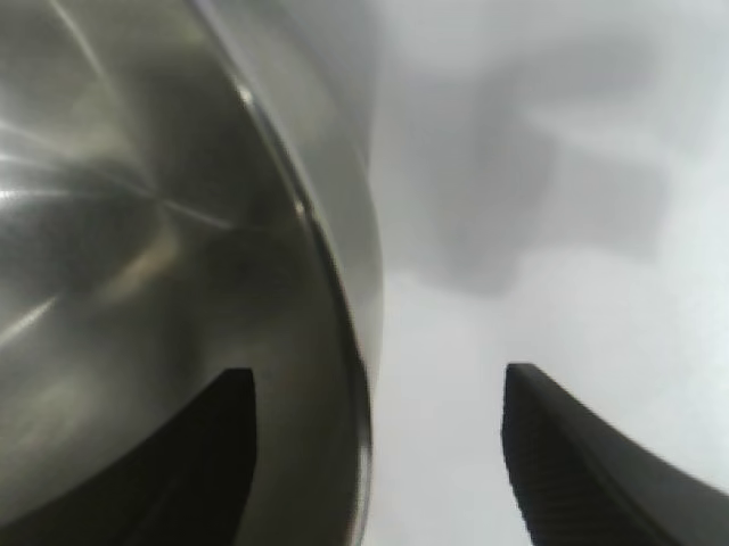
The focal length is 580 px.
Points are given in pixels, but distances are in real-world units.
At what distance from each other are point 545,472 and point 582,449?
0.016 meters

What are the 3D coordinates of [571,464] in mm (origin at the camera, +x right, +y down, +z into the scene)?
(30, 30, 87)

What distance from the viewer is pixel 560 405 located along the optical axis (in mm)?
98

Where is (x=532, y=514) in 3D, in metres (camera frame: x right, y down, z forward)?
(0.029, 0.046, 0.105)

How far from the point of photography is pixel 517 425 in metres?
0.111

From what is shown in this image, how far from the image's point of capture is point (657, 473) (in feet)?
0.256

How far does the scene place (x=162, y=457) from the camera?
3.31 inches

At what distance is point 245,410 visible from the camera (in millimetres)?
110

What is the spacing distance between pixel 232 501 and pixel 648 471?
0.222 feet

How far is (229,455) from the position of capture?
0.101 metres

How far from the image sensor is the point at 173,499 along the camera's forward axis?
0.249 ft

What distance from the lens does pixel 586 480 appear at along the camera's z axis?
82 millimetres

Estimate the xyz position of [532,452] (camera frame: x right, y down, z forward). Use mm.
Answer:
(29, 34, 104)

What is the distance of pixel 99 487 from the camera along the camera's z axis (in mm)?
77
